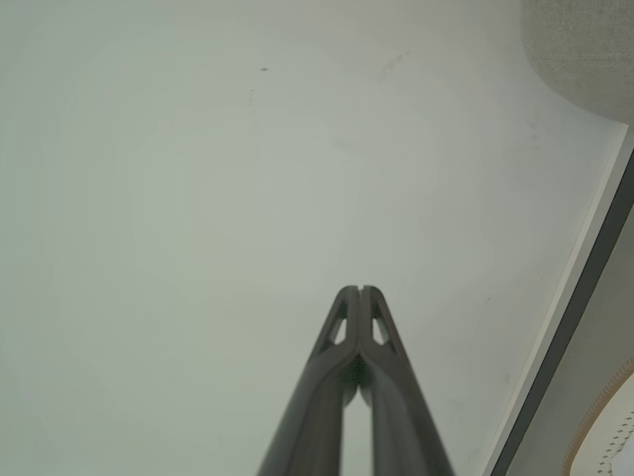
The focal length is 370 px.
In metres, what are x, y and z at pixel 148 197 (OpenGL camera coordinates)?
(-0.251, 0.059, -0.581)

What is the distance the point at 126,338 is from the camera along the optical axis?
27.14 inches

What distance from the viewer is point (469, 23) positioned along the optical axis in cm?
46.3

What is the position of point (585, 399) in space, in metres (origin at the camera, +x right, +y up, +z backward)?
(0.504, -0.301, -0.587)

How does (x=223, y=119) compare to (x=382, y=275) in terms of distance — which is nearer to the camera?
(x=223, y=119)

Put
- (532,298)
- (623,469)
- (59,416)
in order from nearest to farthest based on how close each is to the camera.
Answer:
(623,469) < (532,298) < (59,416)

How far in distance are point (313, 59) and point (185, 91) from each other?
176 mm

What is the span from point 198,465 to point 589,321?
0.92m

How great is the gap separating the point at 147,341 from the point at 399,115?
59.2cm

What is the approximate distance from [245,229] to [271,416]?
1.398ft

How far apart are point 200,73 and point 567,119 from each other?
518 millimetres

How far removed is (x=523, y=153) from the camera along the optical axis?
1.712 ft

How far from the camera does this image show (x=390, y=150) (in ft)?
1.75

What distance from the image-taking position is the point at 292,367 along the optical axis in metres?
0.70

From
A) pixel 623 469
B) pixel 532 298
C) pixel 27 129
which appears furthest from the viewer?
pixel 532 298

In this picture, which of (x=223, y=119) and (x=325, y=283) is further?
(x=325, y=283)

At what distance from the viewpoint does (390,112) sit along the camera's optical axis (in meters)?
0.51

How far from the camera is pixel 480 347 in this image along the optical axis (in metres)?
0.67

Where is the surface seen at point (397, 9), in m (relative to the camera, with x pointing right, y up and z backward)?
(0.100, 0.286, -0.464)

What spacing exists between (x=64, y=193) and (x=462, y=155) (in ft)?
1.95

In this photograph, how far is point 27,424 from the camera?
2.594ft

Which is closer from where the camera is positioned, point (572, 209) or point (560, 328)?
point (572, 209)

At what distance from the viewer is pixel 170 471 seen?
84.9cm
